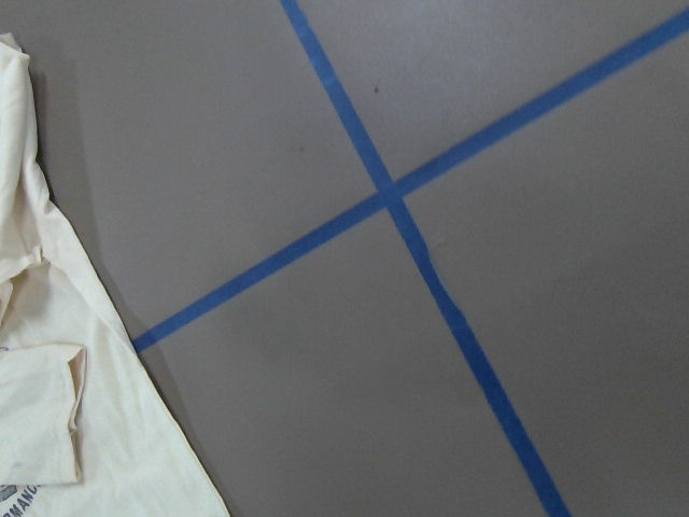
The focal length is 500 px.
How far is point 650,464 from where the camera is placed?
0.721ft

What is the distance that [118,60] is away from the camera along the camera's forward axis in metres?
0.345

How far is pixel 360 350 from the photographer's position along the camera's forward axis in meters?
0.270

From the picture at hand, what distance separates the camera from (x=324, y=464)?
0.898 feet

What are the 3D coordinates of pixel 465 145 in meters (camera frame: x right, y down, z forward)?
(0.062, -0.057, 0.257)

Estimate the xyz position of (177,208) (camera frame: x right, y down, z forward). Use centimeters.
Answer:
(-10.8, -3.1, 32.0)

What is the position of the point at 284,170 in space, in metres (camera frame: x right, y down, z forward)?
(-0.036, -0.051, 0.294)

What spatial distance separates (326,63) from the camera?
0.288m

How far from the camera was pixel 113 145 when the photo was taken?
342 mm

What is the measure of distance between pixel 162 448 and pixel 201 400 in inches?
1.60

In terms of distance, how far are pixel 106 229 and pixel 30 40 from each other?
17.1cm

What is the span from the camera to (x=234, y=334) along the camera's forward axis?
0.299 m

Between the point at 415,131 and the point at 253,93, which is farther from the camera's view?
the point at 253,93

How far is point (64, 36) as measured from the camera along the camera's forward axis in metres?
0.366

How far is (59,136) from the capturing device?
361mm

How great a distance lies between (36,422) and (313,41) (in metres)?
0.313

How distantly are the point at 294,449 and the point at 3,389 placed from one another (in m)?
0.231

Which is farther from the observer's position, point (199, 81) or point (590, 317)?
point (199, 81)

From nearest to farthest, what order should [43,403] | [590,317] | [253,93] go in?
1. [590,317]
2. [253,93]
3. [43,403]

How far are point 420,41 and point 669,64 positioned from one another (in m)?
0.119

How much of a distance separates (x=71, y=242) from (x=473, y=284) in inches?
10.75

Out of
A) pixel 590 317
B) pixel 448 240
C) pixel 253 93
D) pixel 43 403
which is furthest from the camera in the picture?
pixel 43 403
